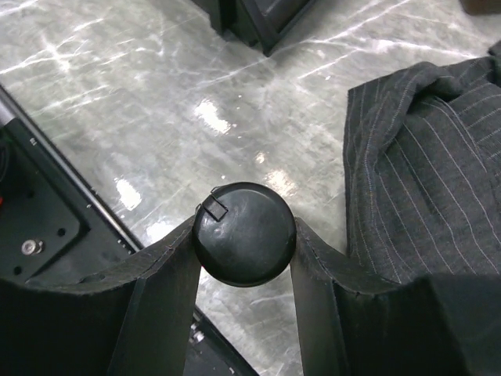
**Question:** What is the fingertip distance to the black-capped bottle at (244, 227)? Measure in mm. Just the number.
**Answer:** 18

